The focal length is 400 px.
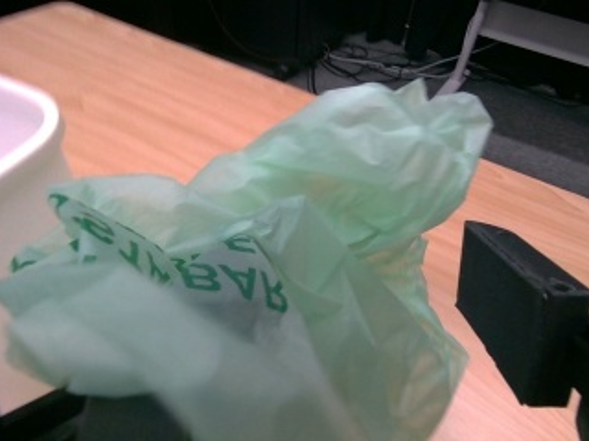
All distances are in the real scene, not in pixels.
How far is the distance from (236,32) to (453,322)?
1.541m

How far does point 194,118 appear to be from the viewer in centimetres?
45.5

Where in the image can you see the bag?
(249, 276)

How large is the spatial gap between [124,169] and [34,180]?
0.737 ft

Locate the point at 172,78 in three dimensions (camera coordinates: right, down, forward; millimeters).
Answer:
(-152, -178, 511)

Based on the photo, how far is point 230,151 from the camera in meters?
0.422

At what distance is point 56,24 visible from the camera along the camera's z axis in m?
0.586

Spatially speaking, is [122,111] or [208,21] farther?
[208,21]

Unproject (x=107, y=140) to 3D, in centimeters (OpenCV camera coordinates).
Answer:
(-18.9, -8.2, 42.1)

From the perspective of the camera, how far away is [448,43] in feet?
6.232

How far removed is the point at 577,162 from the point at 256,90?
154.1 cm

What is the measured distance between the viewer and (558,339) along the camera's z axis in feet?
0.214

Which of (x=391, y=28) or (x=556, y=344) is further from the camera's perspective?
(x=391, y=28)

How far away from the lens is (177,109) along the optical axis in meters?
0.465

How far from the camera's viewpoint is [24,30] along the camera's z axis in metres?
0.568

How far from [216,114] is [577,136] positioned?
1.754 meters

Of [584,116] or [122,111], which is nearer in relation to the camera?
[122,111]

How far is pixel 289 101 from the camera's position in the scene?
1.611 ft
